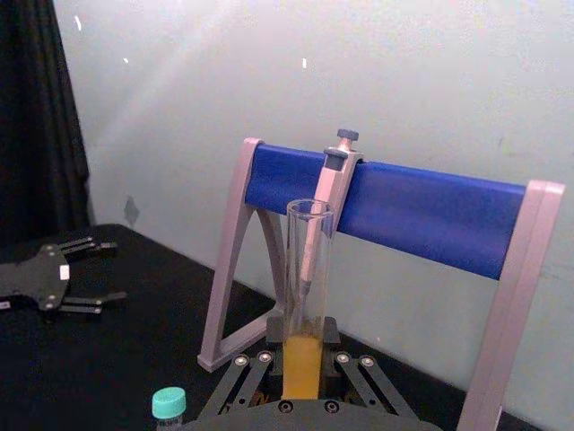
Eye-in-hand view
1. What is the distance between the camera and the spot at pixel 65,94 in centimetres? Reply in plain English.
Measured from the camera, the spot at pixel 65,94 is 85.9 cm away.
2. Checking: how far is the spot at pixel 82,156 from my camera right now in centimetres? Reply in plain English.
The camera is separated from the spot at pixel 82,156 by 91.0 cm.
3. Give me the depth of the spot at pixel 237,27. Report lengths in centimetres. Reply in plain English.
The spot at pixel 237,27 appears at a camera distance of 50.8 cm.
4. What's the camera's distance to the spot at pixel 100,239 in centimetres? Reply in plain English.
The depth at the spot at pixel 100,239 is 78.4 cm.
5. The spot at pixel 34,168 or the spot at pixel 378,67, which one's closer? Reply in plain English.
Weighing the spot at pixel 378,67 against the spot at pixel 34,168 for camera distance, the nearer is the spot at pixel 378,67.
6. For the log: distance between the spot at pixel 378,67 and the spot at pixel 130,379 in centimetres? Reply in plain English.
The real-world distance between the spot at pixel 378,67 and the spot at pixel 130,379 is approximately 45.3 cm.
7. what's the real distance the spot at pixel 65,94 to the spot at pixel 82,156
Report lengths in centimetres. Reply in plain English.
The estimated distance from the spot at pixel 82,156 to the spot at pixel 65,94 is 15.3 cm.
